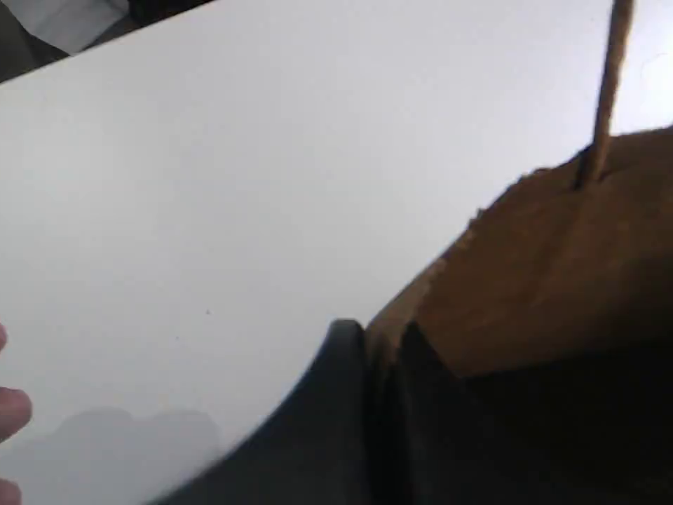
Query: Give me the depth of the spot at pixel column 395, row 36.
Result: approximately 393 millimetres
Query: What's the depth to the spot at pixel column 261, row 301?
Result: approximately 350 millimetres
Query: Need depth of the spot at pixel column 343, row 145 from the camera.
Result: approximately 374 millimetres
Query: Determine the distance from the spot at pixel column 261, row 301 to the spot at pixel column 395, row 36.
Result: approximately 186 millimetres
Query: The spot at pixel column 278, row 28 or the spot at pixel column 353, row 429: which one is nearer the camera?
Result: the spot at pixel column 353, row 429
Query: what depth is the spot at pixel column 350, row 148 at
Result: approximately 374 millimetres
